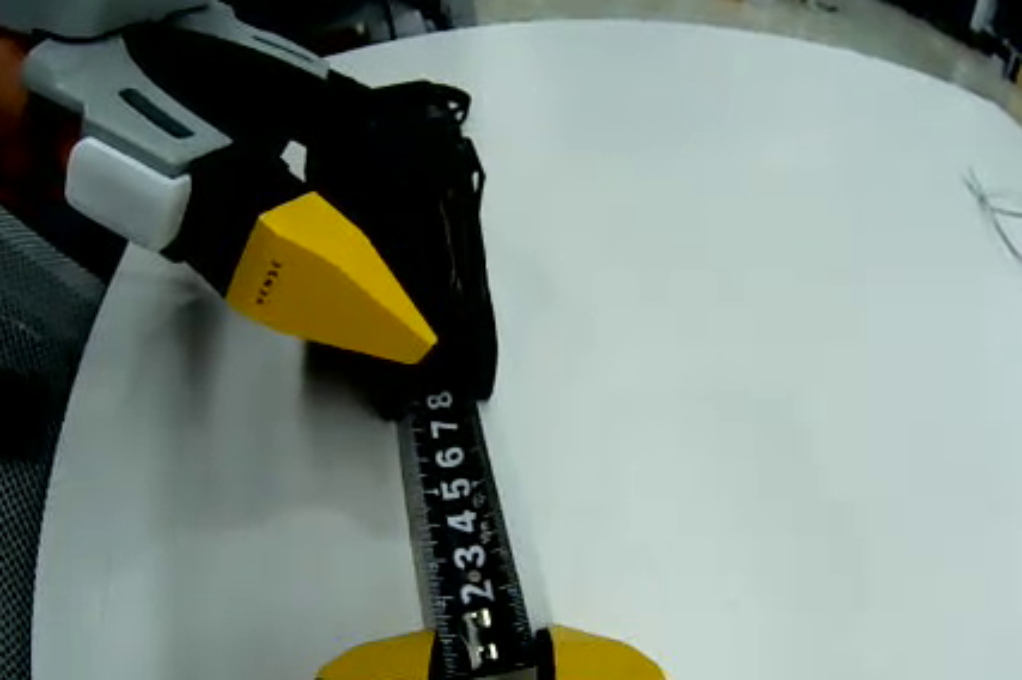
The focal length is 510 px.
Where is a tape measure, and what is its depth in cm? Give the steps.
Pixel: (472, 595)
Edge pixels: (415, 546), (504, 524)
Size in the image = √((504 − 415)² + (546 − 524)²) = 92 px
Actual size ≈ 2.2 cm
Distance = focal length × actual size ÷ size in the image = 510 × 2.2 ÷ 92 = 12.2 cm
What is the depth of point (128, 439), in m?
0.169
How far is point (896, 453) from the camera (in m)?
0.144
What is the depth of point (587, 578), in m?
0.134
